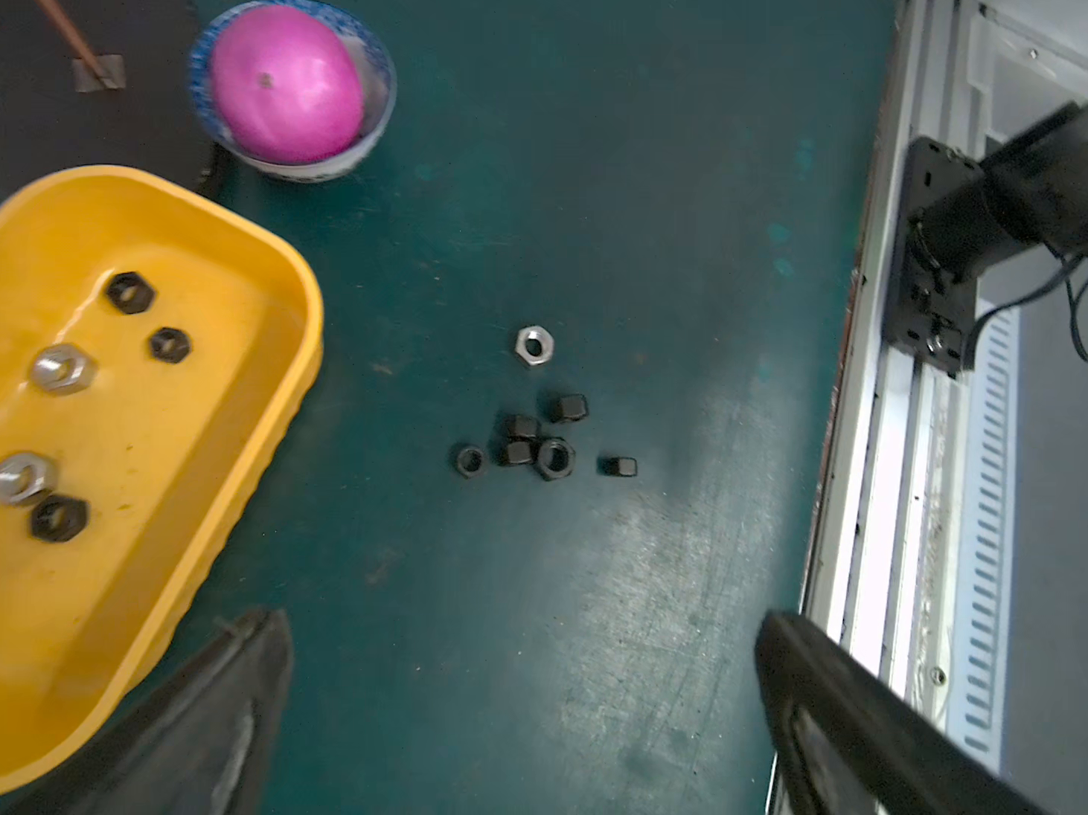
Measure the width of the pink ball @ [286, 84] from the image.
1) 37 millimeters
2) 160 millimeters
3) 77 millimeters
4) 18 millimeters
3
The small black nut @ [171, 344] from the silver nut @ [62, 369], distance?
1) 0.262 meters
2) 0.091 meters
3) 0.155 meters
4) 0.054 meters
4
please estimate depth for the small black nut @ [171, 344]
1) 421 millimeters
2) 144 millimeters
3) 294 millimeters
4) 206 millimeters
3
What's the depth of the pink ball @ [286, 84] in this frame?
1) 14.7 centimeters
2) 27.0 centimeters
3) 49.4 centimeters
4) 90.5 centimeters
2
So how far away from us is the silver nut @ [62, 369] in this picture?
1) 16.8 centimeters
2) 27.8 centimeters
2
